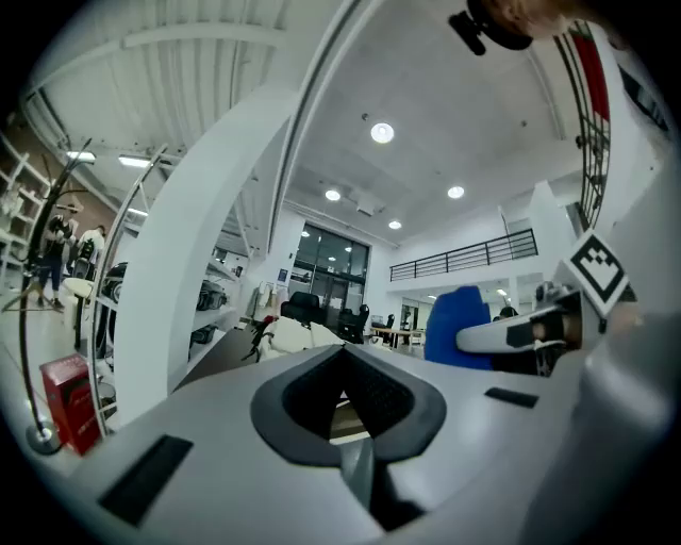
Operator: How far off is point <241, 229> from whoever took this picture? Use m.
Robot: Around 1.346 metres.
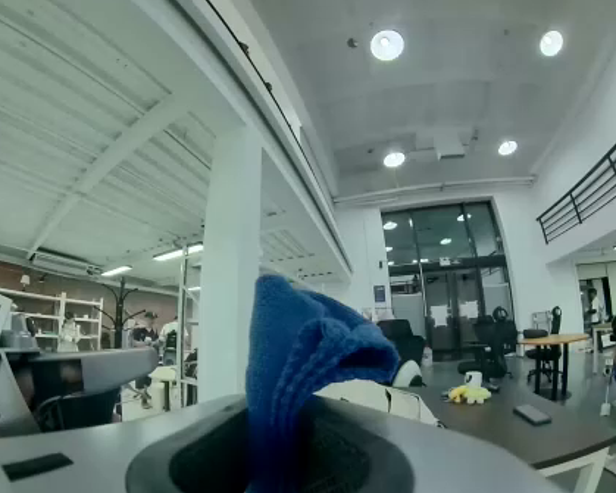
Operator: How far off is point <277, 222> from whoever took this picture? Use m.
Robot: Around 2.936 metres.
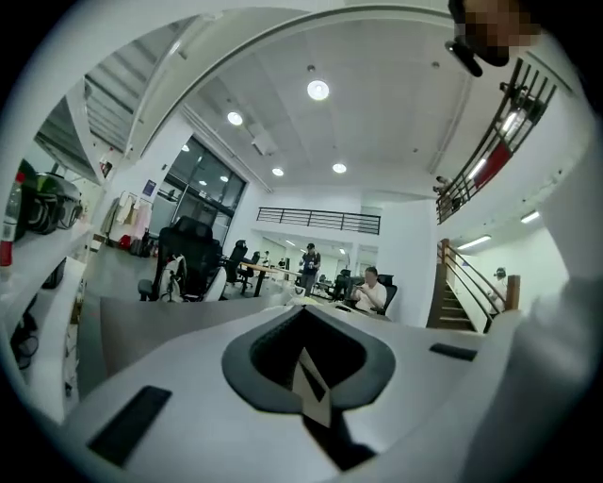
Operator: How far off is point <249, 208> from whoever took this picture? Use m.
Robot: Around 6.862 metres.
